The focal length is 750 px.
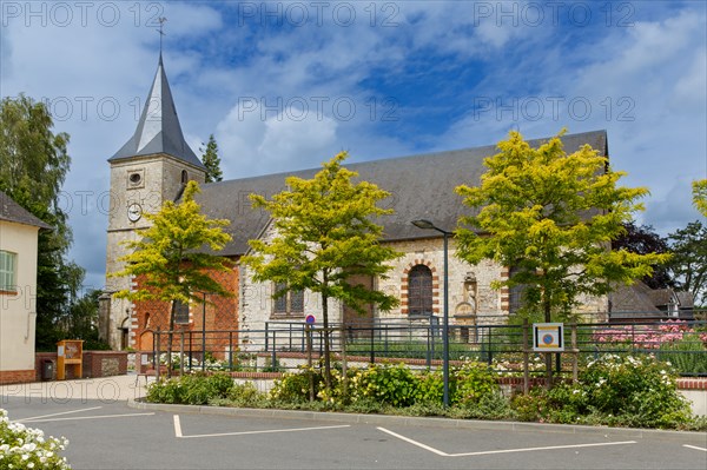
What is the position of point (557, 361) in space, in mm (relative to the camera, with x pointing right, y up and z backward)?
(4089, -2522, -15016)

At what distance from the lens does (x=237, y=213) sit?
4006cm

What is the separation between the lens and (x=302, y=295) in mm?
33156

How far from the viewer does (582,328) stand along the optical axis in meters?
20.4

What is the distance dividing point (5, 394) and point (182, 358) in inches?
301

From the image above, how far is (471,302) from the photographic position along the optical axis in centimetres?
3052

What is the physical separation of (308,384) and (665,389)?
711 cm

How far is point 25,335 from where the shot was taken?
86.4 feet

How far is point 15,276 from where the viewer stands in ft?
86.0

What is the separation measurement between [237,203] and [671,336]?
28593 mm

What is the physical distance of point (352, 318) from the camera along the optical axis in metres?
32.3

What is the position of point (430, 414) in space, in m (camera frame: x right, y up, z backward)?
(1.47, -3.40, -14.25)

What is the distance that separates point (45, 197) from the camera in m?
40.6

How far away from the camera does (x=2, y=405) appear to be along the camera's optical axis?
59.6ft

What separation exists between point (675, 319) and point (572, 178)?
5.53 m

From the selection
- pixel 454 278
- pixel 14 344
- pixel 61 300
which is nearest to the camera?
pixel 14 344

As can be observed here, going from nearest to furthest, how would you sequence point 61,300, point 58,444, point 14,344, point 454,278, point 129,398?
point 58,444 → point 129,398 → point 14,344 → point 454,278 → point 61,300

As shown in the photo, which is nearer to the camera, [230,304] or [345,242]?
[345,242]

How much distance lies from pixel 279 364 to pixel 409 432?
9620 mm

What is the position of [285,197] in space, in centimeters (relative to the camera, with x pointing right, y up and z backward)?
(-149, 83, -1650)

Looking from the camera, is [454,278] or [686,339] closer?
[686,339]

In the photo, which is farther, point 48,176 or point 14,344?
point 48,176

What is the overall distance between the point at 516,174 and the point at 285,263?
203 inches
